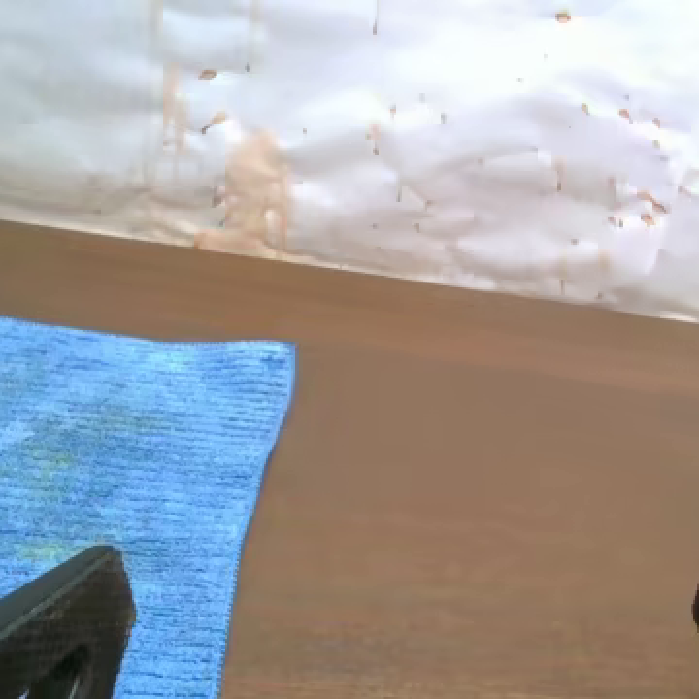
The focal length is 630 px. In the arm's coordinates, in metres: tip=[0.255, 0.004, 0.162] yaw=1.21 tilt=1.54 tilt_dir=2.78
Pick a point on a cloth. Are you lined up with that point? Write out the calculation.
Cloth: pixel (4, 484)
Spot straight below the gripper: below the image
Offset right in the image: about -0.186 m
Offset up in the image: about 0.165 m
Image right, in the arm's axes = (cos(yaw), sin(yaw)) = (cos(1.21), sin(1.21)) = (0.353, 0.936)
Image up, in the arm's axes = (-sin(yaw), cos(yaw)) = (-0.936, 0.353)
Move = offset right * image right + offset up * image up = -0.186 * (0.353, 0.936) + 0.165 * (-0.936, 0.353) = (-0.220, -0.116) m
New position = tip + move = (0.255, 0.004) + (-0.220, -0.116) = (0.035, -0.112) m
Distance to move = sqrt((-0.220)^2 + (-0.116)^2) = 0.249 m
Lined up (within 0.02 m)? 0.249 >= 0.02, so no
